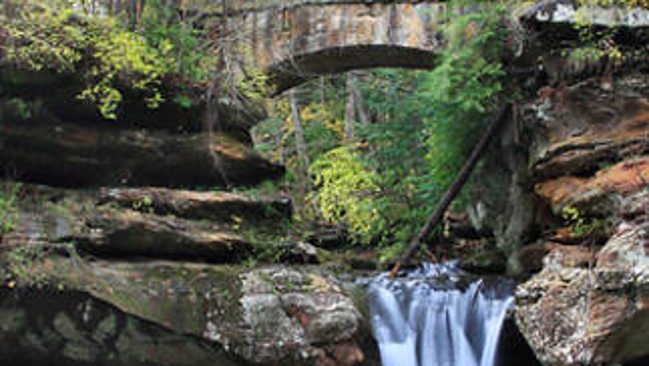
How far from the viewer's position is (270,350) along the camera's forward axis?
37.0 feet

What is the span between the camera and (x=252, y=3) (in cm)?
1699

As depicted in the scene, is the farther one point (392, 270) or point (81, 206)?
point (392, 270)

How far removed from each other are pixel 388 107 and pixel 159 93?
7120 mm

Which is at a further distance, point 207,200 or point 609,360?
point 207,200

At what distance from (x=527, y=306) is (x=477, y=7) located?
530cm

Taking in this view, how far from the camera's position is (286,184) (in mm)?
15573

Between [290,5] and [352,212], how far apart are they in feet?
15.0

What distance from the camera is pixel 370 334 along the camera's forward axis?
1182 centimetres

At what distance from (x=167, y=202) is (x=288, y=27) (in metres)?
4.30

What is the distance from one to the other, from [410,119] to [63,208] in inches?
351

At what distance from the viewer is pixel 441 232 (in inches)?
655

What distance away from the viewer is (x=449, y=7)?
14.5 metres

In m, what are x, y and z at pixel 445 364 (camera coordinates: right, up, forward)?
(1.67, -2.52, 11.82)

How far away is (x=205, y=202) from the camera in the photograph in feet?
43.6

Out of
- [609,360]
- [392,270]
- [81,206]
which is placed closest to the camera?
[609,360]

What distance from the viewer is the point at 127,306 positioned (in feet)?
36.3

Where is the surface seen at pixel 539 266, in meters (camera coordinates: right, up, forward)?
(3.18, -1.24, 12.73)

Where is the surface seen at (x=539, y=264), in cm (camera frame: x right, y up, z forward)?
(318, -121, 1270)

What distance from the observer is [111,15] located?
13919 millimetres

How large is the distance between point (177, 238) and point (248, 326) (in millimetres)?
1831

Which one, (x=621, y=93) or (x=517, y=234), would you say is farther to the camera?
(x=517, y=234)

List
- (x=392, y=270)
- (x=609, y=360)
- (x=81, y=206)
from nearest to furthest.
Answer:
1. (x=609, y=360)
2. (x=81, y=206)
3. (x=392, y=270)
